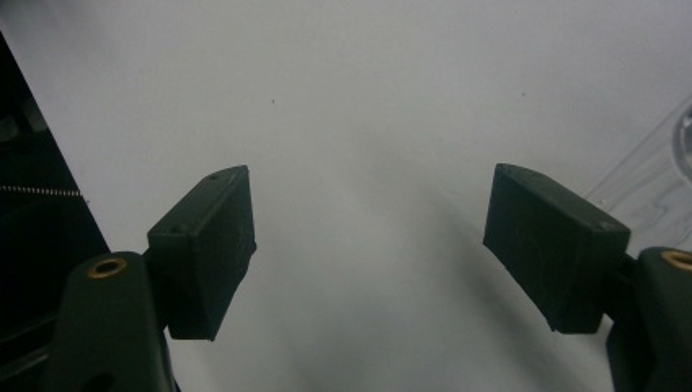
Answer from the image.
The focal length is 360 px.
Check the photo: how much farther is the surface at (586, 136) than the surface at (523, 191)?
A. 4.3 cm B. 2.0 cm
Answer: A
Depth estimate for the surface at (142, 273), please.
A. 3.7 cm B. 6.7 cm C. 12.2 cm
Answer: B
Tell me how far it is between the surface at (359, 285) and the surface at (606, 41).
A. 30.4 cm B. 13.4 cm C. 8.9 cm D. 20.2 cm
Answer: B
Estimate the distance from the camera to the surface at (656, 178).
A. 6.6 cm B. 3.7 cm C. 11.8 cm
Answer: C
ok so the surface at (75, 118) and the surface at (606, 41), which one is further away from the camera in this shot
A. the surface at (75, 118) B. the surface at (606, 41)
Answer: A
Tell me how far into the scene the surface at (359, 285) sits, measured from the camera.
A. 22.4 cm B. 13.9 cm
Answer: B
